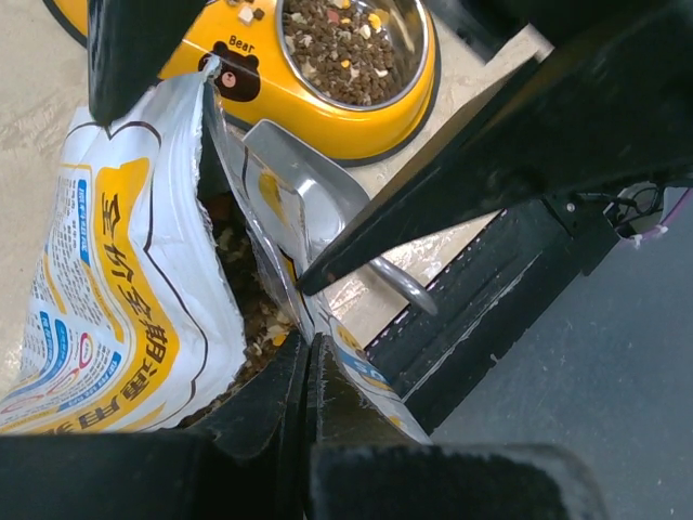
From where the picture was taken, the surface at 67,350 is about 9 in away.
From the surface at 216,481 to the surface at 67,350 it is 9 in.
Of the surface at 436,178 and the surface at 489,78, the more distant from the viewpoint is the surface at 489,78.
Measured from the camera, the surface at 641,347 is 22 in away.
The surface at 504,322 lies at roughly 19 in from the camera.
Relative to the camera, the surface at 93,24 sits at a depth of 4 in.
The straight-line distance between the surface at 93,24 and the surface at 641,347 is 24 in.
